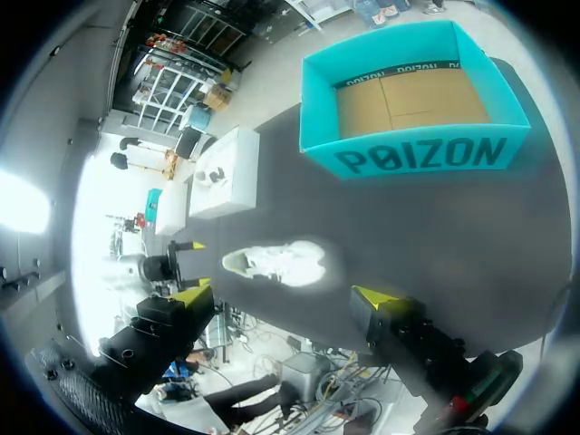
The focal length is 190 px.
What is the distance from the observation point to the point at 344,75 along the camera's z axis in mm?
385

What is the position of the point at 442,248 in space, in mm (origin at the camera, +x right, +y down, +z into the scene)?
(292, 56, 260)

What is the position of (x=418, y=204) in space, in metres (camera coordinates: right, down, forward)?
(0.259, -0.027, 0.304)

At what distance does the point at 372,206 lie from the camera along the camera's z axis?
372 millimetres

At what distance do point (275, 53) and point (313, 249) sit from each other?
10.199ft

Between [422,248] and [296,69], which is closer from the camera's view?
[422,248]

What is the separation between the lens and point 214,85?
2578mm

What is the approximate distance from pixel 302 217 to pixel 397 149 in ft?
0.99

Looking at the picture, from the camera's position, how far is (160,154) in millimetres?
3955

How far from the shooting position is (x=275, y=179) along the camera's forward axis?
22.92 inches

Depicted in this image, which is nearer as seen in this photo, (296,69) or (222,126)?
(296,69)

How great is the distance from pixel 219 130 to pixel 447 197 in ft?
10.54

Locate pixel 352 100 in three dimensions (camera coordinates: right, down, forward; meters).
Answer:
(0.181, -0.311, 0.410)

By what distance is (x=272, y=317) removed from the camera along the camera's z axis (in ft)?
1.72

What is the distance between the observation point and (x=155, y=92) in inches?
106.97

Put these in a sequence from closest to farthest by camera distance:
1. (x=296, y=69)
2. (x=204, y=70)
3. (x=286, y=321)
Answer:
(x=286, y=321) → (x=296, y=69) → (x=204, y=70)

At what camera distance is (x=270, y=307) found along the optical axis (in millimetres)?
534

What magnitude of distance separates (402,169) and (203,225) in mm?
887

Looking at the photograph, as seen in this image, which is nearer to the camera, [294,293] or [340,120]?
[340,120]

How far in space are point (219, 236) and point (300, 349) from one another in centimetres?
105.9

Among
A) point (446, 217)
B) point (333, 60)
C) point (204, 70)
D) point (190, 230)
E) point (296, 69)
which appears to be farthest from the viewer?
point (204, 70)

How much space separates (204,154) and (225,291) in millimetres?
607

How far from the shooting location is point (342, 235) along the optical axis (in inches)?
16.28
